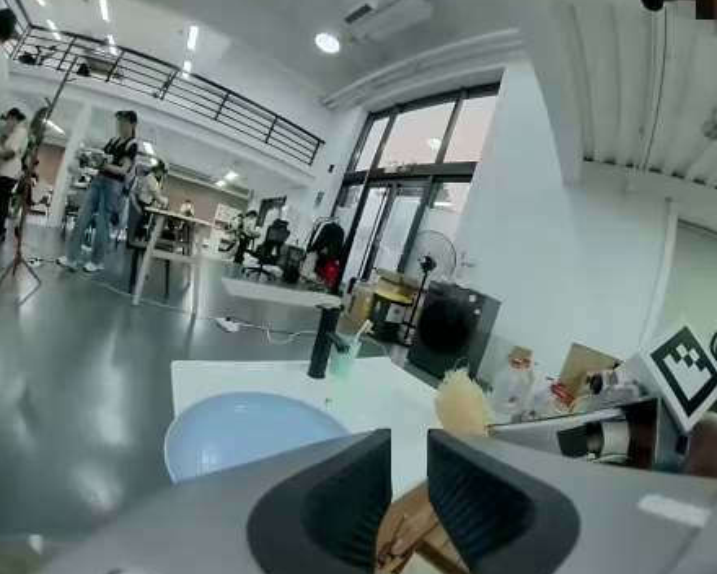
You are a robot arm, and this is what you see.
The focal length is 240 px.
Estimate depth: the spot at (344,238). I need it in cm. 468.5 cm.
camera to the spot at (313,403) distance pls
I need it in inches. 18.3 in.
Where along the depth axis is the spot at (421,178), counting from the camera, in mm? 3715 mm.
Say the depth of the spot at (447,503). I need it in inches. 2.9 in.
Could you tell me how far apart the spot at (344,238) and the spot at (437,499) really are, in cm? 472.2 cm.
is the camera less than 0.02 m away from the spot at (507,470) Nope.
